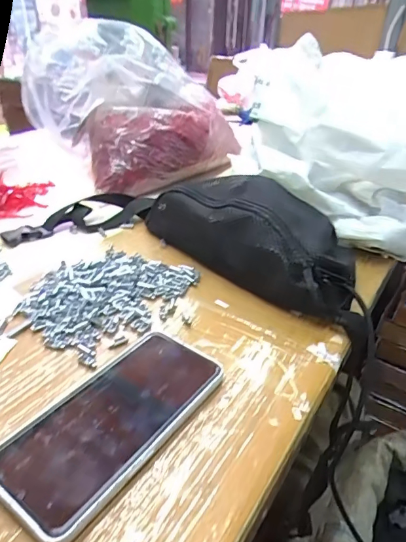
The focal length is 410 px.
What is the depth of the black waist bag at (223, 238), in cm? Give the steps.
Endpoints: (2, 233), (363, 357)
Physical size ≈ 44.7 cm
Size in the image = √((363 - 2)² + (357 - 233)²) = 382 px
Distance = focal length × physical size / size in the image = 410 × 44.7 / 382 = 48.0 cm
